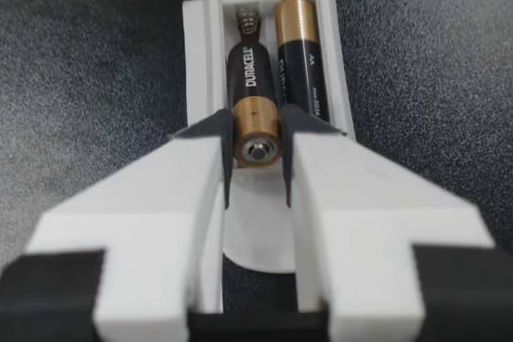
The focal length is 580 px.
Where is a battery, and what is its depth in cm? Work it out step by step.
Position in the image: (301, 81)
Edge pixels: (278, 63), (320, 57)
Size in pixels = sqrt((320 - 278)^2 + (63 - 57)^2) = 42 px
Actual size ≈ 1.4 cm
Depth = focal length * actual size / size in pixels = 580 * 1.4 / 42 = 19.3 cm
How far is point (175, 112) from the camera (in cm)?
20.3
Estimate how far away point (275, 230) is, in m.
0.169
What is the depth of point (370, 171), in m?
0.082
